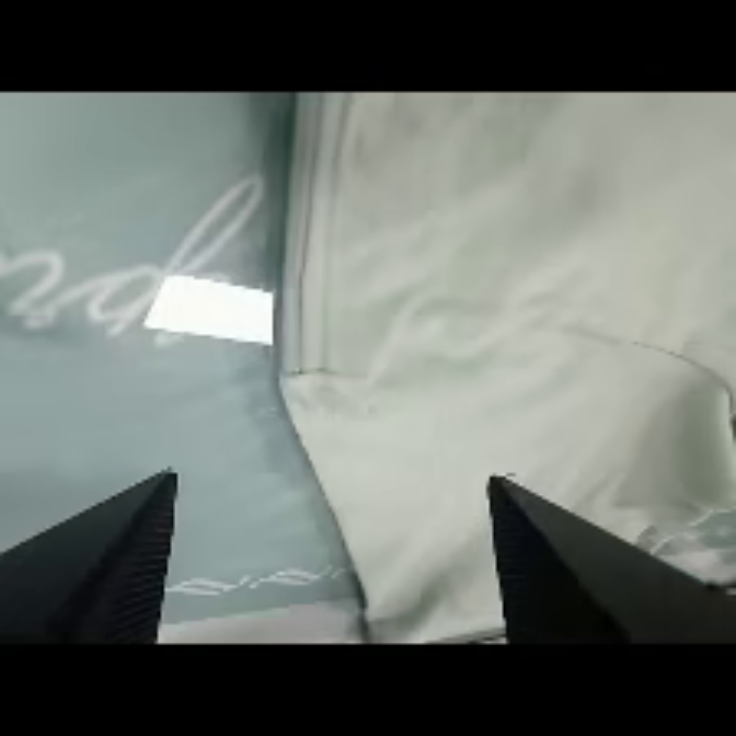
> Depth of point column 708, row 392 from the viewer? Use millimetres.
341 mm
> Point column 573, row 159 and point column 642, row 320: which is further from the camera?
point column 642, row 320
> camera to point column 639, row 382 longer than camera to point column 606, row 198? (yes/no)
yes
> Depth reading at point column 425, row 300? Use millimetres.
224 mm
